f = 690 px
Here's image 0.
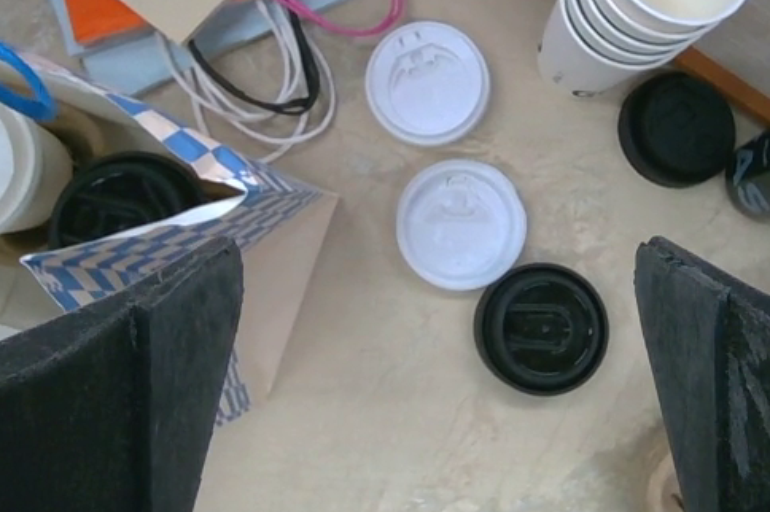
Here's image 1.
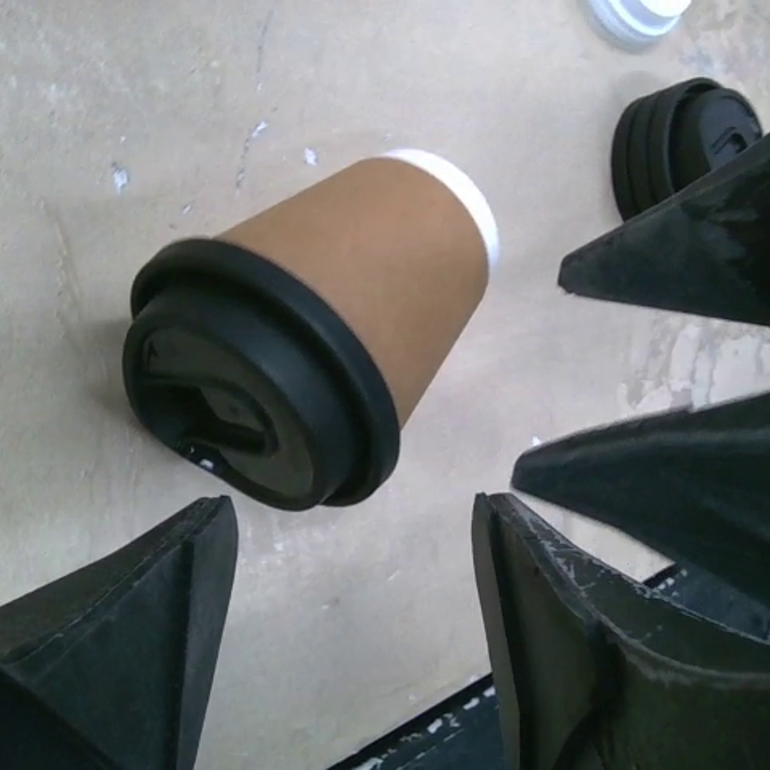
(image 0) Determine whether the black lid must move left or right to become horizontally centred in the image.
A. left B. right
A
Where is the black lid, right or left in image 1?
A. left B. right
A
